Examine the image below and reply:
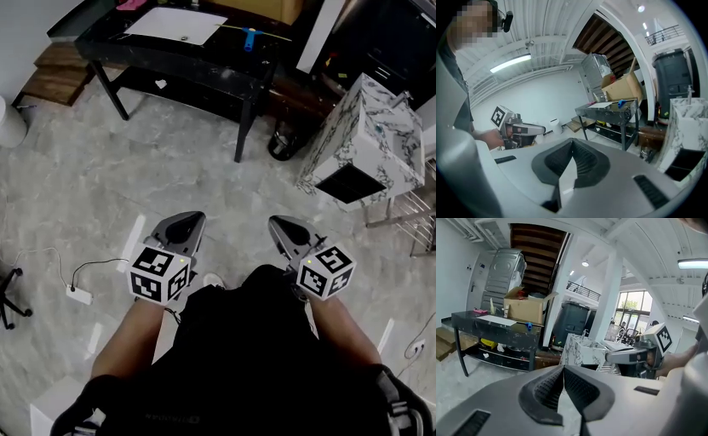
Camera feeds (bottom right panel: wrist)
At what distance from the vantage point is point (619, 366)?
0.199 metres

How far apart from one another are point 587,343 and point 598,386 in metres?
1.254

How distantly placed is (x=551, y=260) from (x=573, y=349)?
2247 mm

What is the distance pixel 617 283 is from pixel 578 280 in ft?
17.393

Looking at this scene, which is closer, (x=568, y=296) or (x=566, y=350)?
(x=566, y=350)

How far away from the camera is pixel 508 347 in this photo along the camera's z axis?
0.959 m

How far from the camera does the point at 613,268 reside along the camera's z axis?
48.75 inches

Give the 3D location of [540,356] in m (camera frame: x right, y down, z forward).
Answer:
(-0.510, 0.494, 1.201)

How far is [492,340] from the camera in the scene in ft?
1.559

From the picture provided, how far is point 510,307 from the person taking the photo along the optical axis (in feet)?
2.816

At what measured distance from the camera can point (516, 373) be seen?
3.116 feet

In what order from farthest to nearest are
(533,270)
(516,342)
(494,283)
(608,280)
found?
(533,270)
(608,280)
(494,283)
(516,342)

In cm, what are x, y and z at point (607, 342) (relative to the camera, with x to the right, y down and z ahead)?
(64.3, 28.6, 140.3)

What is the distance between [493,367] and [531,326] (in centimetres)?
104.3

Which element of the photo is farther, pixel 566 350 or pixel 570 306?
pixel 570 306

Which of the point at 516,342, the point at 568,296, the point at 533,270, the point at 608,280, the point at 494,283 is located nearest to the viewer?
the point at 516,342

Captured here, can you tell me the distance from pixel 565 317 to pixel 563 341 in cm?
46.4

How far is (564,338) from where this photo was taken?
1.527 meters

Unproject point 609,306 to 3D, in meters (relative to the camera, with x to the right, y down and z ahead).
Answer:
(0.665, -0.352, 1.351)

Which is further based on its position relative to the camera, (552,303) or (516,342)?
(552,303)

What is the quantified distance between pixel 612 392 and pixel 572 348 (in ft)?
3.121

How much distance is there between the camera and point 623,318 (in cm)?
675.1

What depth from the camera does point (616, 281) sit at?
4.217 feet
